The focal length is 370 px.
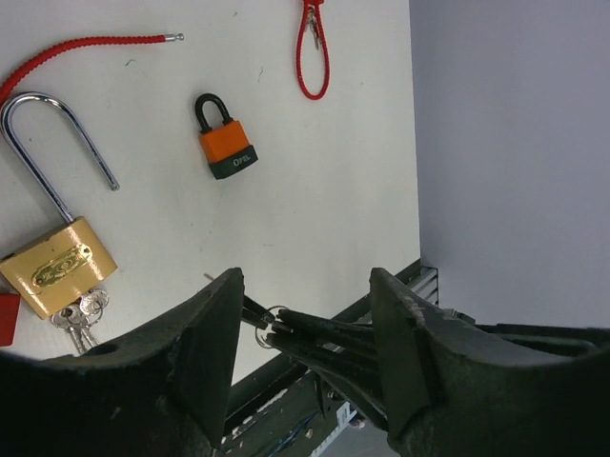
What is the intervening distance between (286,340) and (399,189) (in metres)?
0.51

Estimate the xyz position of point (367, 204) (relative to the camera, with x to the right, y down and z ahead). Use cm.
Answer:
(8.4, -3.5, 55.8)

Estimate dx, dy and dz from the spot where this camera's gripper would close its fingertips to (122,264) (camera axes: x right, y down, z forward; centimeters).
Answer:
(-14.3, 0.9, 13.6)

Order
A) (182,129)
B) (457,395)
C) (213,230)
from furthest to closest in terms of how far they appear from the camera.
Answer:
(213,230) > (182,129) > (457,395)

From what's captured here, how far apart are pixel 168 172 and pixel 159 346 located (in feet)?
0.85

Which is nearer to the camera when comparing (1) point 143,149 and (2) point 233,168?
(1) point 143,149

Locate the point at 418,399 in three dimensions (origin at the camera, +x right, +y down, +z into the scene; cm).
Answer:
(2.4, 3.9, 8.3)

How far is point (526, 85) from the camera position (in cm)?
59.8

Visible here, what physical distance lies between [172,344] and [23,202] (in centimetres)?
22.4

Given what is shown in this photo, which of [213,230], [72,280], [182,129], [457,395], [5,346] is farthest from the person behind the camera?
[213,230]

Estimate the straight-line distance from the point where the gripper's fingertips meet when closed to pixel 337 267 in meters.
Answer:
0.36

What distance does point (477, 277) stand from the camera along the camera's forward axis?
0.73 meters

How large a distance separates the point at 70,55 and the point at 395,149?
0.47m

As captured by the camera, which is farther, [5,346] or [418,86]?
[418,86]

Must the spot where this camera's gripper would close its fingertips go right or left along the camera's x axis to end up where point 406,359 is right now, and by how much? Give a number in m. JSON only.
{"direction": "right", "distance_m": 0.026}

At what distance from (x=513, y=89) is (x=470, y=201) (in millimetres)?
203

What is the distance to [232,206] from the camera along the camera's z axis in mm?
363

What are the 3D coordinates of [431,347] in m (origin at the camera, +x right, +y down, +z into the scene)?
(0.025, 0.025, 0.077)

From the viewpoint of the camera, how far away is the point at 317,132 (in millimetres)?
458

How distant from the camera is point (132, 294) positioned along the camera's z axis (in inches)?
11.51

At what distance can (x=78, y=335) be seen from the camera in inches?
10.31

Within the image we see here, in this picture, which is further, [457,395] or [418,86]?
[418,86]

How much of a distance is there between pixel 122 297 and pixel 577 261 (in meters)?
0.67

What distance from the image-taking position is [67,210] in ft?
0.82

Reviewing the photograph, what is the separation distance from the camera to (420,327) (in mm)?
87

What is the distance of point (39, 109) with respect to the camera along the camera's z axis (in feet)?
0.78

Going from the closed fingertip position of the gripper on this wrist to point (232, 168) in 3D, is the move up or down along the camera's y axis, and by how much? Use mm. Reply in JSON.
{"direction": "up", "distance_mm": 73}
